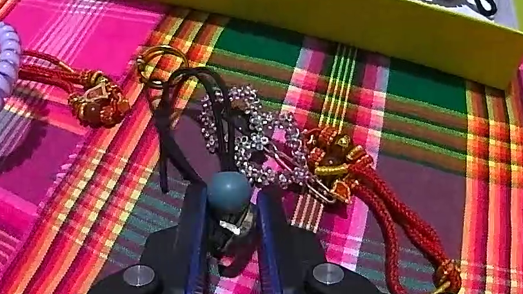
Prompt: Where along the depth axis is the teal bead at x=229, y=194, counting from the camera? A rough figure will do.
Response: 113 mm

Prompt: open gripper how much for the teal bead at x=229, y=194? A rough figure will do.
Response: 13 mm

